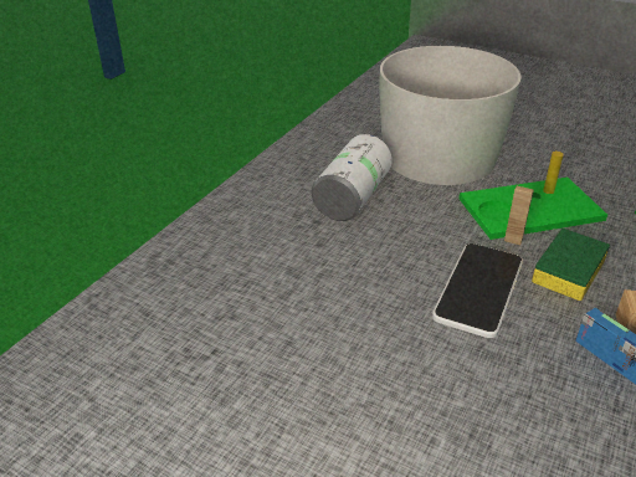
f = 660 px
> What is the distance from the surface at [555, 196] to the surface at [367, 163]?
9.9 in
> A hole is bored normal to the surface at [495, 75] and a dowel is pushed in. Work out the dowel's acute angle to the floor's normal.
87 degrees
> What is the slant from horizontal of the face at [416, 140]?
84 degrees
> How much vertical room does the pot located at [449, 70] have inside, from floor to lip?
4.9 in
